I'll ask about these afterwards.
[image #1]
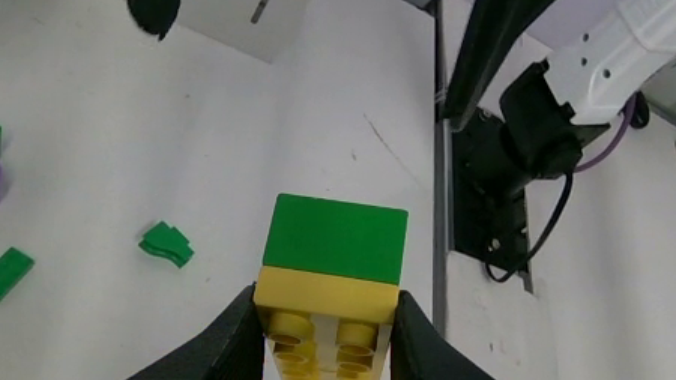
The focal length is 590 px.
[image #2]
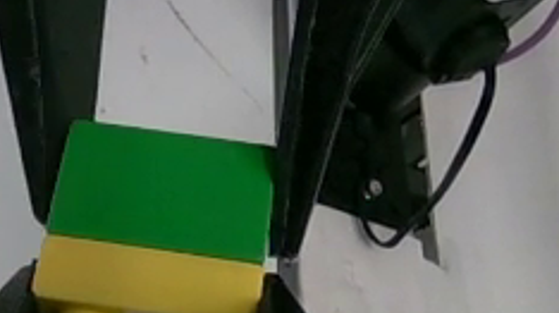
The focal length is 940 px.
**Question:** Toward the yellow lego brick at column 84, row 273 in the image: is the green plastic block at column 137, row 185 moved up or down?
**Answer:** down

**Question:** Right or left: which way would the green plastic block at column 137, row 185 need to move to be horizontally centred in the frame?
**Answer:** right

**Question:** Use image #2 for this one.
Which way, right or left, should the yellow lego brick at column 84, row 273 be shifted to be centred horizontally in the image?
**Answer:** right

